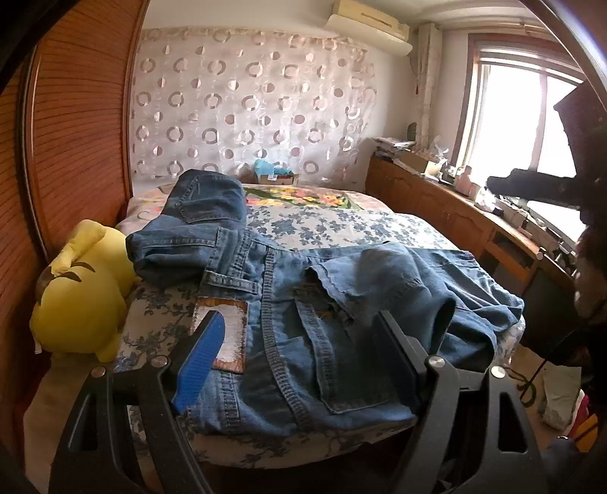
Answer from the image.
measured depth of pixel column 354, row 162:
7.1ft
pixel column 308, row 133 distance from lens:
6.3ft
pixel column 461, row 98 depth:
4.4ft
nearer the camera, pixel column 269, row 372 or pixel column 365, row 95:
pixel column 269, row 372
